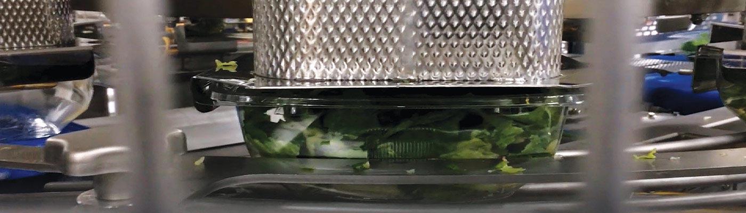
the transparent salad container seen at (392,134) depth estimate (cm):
43.4
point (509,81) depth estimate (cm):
40.7
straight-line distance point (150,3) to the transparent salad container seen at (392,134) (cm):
19.6
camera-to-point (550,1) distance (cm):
40.7
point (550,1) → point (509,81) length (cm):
4.2
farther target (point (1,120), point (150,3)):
point (1,120)
